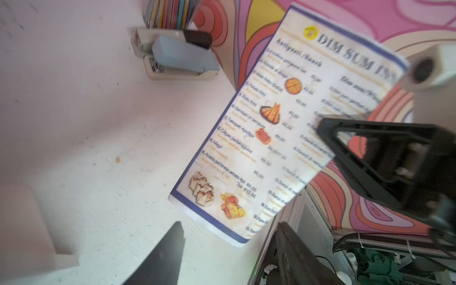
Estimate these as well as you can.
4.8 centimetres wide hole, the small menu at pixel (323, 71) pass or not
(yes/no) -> no
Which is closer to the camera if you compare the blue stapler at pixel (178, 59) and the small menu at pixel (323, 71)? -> the small menu
